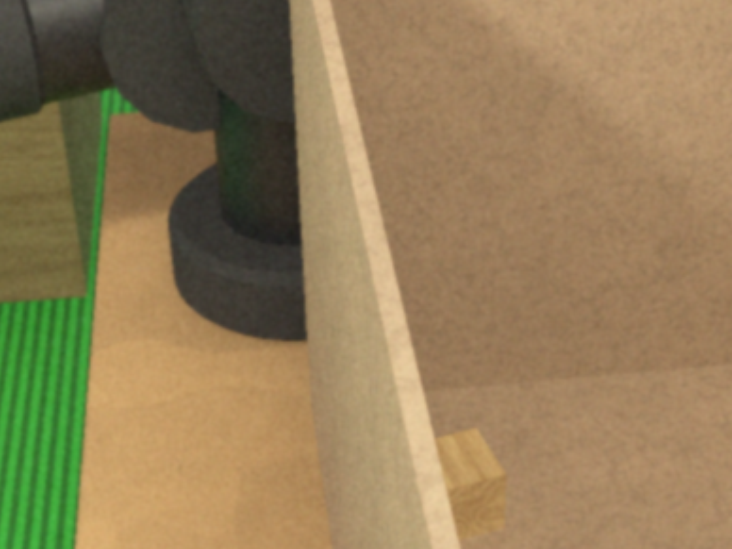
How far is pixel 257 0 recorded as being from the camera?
1.883ft

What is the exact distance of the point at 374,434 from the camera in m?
0.345

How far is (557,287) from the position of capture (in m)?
0.606

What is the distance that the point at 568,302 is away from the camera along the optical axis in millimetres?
611

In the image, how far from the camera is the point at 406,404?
28.4cm

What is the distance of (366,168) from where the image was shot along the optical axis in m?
0.350

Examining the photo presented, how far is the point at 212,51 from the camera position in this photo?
0.580 m

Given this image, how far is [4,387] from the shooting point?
1909mm
